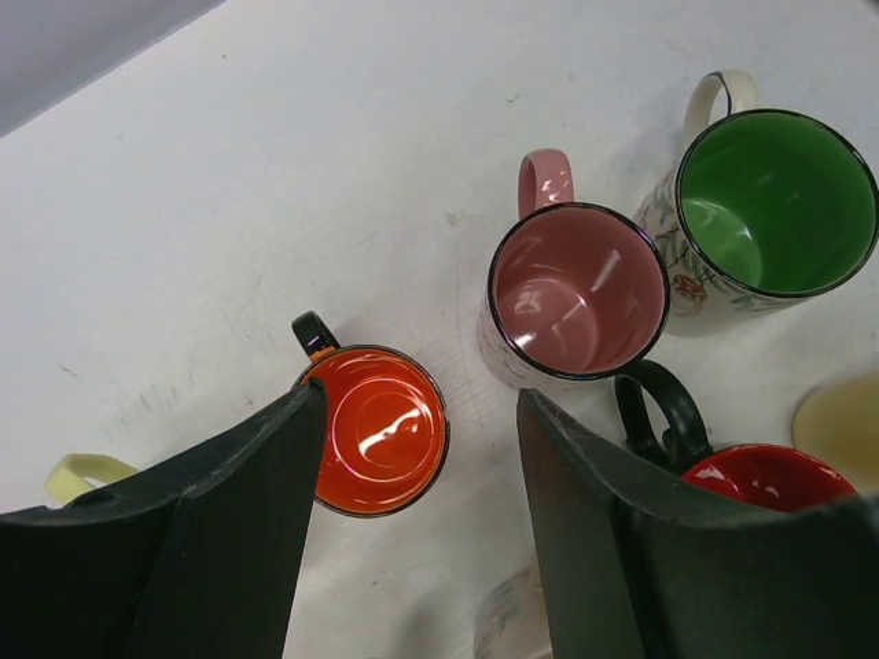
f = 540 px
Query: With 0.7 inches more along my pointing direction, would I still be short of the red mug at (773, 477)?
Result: Yes.
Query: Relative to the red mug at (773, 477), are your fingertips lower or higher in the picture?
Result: The fingertips are higher in the picture.
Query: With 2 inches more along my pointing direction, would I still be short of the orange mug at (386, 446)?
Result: Yes.
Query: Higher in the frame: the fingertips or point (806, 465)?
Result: The fingertips are higher in the frame.
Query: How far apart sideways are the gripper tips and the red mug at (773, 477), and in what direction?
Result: Estimate: 7.0 inches right.
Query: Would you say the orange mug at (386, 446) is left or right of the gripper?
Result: Easy: left.
